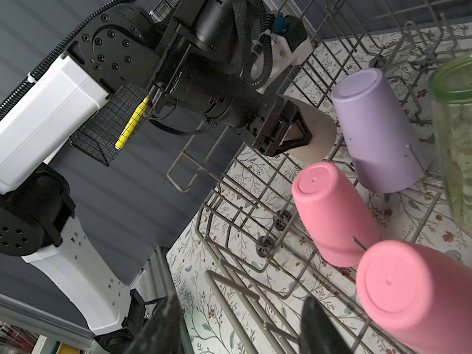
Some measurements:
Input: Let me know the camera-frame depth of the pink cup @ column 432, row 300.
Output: About 7.6 in from the camera.
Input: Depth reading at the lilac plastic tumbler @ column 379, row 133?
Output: It's 12.8 in away.
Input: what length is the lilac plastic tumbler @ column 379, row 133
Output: It's 5.5 in long.
